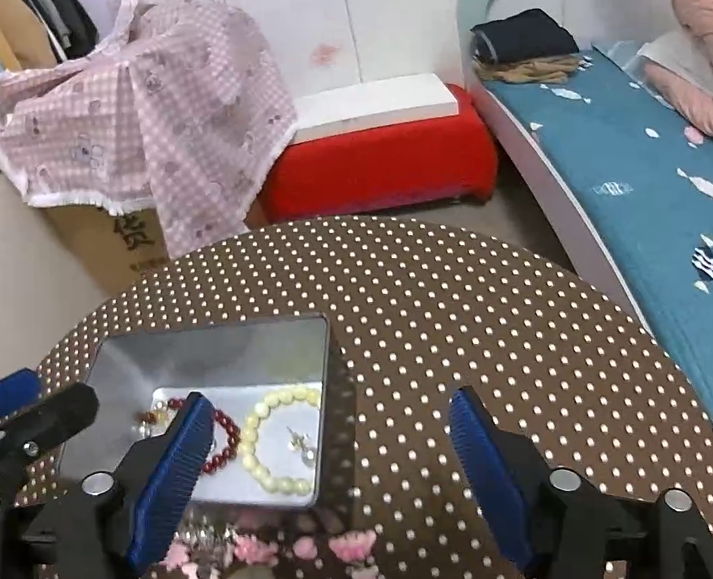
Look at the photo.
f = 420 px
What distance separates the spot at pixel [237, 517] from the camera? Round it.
Around 7 inches
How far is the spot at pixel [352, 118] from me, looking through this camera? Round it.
Around 48 inches
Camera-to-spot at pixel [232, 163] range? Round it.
Around 38 inches
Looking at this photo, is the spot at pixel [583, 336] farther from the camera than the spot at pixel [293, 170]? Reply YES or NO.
NO
